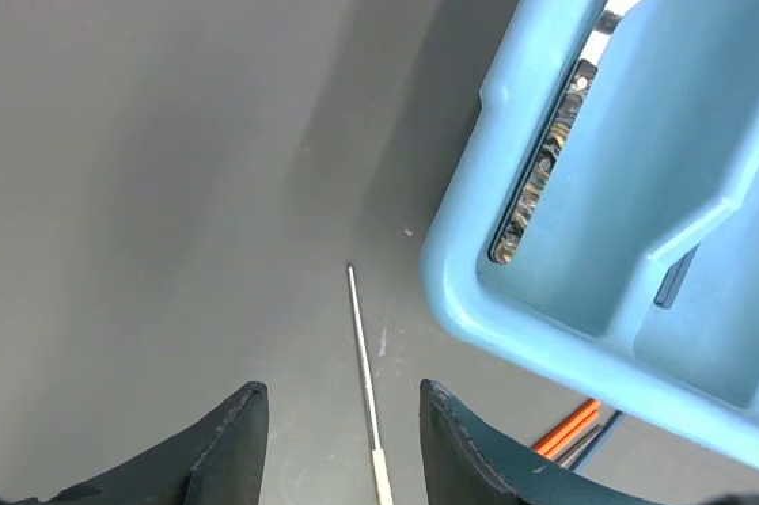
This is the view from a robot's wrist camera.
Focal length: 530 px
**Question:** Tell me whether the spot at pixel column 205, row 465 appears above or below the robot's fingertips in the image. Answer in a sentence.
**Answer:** In the image, the spot at pixel column 205, row 465 is below the robot's fingertips.

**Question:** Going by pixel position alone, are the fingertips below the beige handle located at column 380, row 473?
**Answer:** No.

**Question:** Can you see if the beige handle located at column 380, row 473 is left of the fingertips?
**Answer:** No.

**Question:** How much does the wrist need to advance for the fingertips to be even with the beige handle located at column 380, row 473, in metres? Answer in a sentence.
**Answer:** It's 0.050 m.

